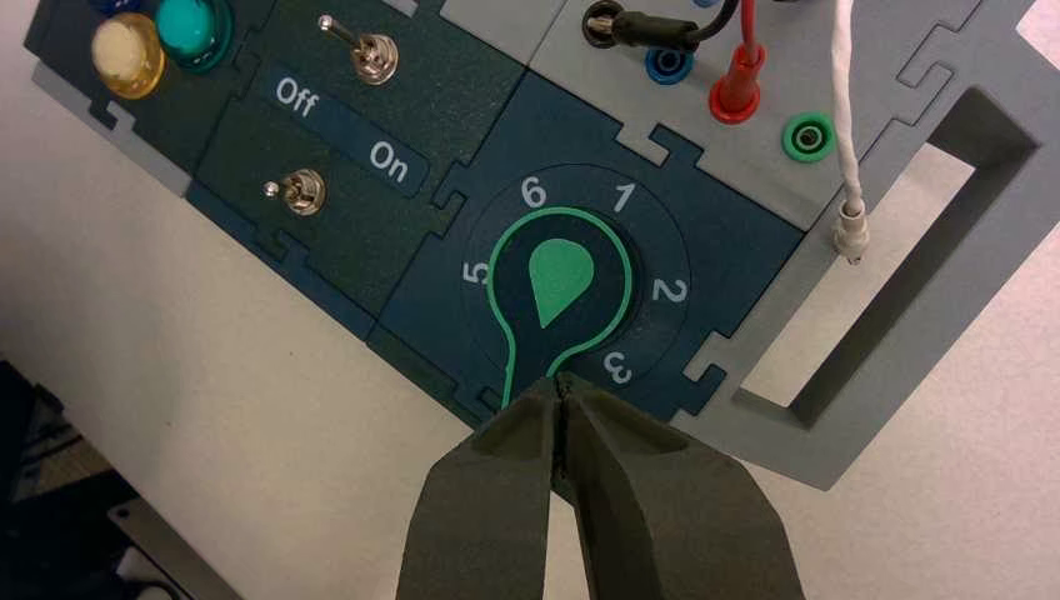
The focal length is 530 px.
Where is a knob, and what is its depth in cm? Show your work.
Position in the image: (556, 281)
Edge pixels: (492, 311), (631, 293)
Apparent span = √((631 - 492)² + (311 - 293)²) = 140 px
Actual span ≈ 4.0 cm
Depth = focal length × actual span / apparent span = 530 × 4.0 / 140 = 15.1 cm
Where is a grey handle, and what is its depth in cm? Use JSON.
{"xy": [930, 268], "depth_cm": 14.6}
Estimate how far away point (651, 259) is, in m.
0.161
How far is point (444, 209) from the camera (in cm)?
17.8
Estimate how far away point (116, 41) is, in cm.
20.3
